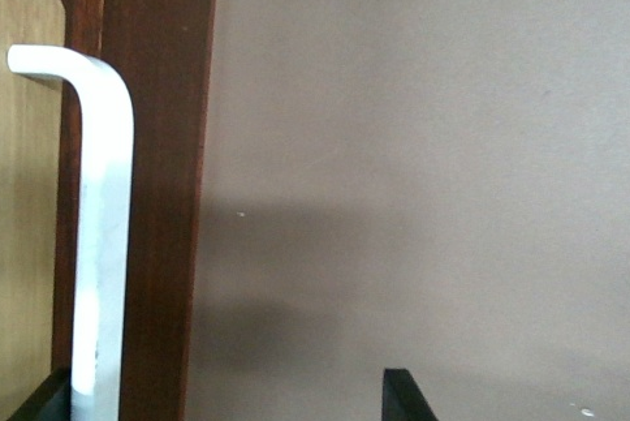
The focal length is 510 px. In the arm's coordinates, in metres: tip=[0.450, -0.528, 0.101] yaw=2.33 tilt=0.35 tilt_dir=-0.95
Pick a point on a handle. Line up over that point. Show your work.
Handle: at (100, 87)
Going straight down, the gripper lands at: (318, 310)
Offset right in the picture ≈ -0.018 m
Offset up in the picture ≈ 0.094 m
Picture right, in the arm's axes = (cos(yaw), sin(yaw)) = (cos(2.33), sin(2.33)) = (-0.688, 0.725)
Picture up, in the arm's axes = (-sin(yaw), cos(yaw)) = (-0.725, -0.688)
Move = offset right × picture right + offset up × picture up = -0.018 × (-0.688, 0.725) + 0.094 × (-0.725, -0.688) = (-0.056, -0.078) m
Target = tip + move = (0.450, -0.528) + (-0.056, -0.078) = (0.394, -0.606) m
Length of the move = √((-0.056)² + (-0.078)²) = 0.096 m
Lined up already (within 0.02 m)? 0.096 ≥ 0.02, so no
